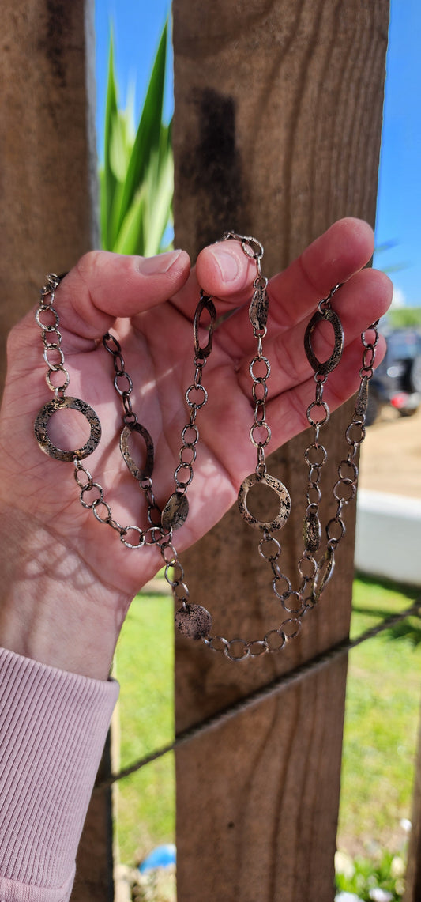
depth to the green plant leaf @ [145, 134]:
97.3 cm
